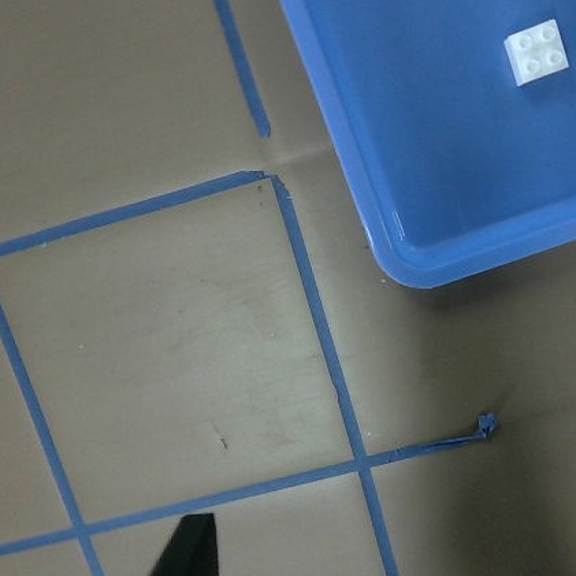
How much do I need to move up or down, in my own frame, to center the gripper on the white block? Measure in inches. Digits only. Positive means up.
7.5
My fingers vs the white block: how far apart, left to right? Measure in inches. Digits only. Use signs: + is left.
-4.0
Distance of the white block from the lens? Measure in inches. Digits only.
16.6
